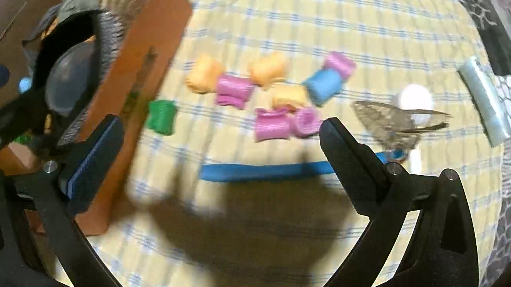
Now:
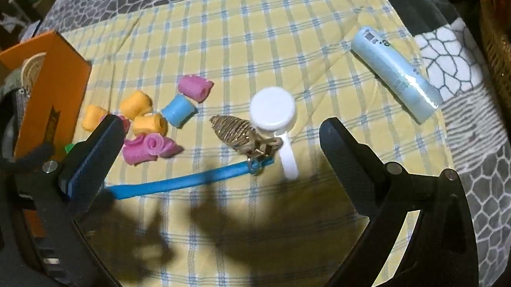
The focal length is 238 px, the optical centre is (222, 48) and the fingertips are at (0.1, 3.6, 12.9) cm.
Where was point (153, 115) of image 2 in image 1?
[296, 86]
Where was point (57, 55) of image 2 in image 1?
out of view
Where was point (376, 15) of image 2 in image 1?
[473, 48]
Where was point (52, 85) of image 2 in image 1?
[158, 19]
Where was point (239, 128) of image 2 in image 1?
[386, 118]
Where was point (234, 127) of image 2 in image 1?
[380, 116]
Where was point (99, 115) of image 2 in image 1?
[215, 71]
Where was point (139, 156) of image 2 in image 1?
[282, 131]
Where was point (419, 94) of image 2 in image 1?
[500, 123]
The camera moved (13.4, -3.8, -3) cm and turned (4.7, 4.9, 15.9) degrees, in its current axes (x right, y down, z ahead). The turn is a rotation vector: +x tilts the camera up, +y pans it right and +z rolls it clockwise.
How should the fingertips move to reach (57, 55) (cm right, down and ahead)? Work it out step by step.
Match in image 1: out of view, so can't triangulate
Depth by eye ≈ 26.4 cm
Right of the camera ≈ -22.1 cm
Down from the camera ≈ 1.0 cm
Offset = (right, down, depth) − fingertips = (-22.1, 1.0, 26.4) − (0.1, 3.6, 12.9) = (-22.2, -2.6, 13.5) cm
Would the fingertips close on that exact spot? no
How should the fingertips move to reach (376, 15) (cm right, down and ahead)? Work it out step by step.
Match in image 1: (473, 48)
Lens distortion: too large to triangulate
Depth by eye ≈ 25.4 cm
Right of the camera ≈ 19.6 cm
Down from the camera ≈ -4.1 cm
Offset = (right, down, depth) − fingertips = (19.6, -4.1, 25.4) − (0.1, 3.6, 12.9) = (19.5, -7.7, 12.5) cm
Would the fingertips close on that exact spot? no
